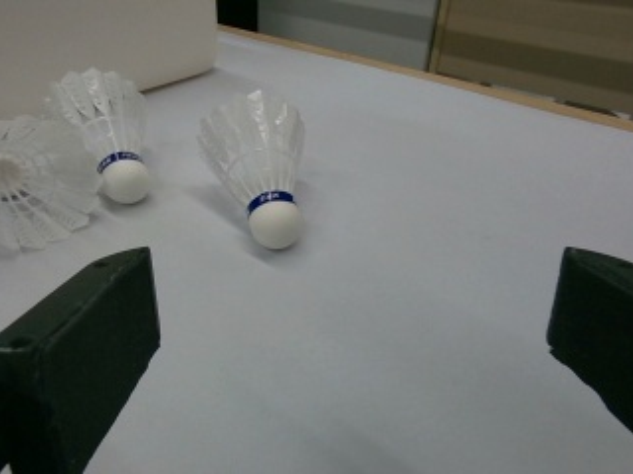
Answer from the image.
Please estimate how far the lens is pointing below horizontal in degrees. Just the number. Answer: 38
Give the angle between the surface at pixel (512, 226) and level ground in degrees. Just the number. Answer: 0
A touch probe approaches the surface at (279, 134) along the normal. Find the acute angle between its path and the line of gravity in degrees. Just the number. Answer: 49
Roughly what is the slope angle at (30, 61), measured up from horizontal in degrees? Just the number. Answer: 87
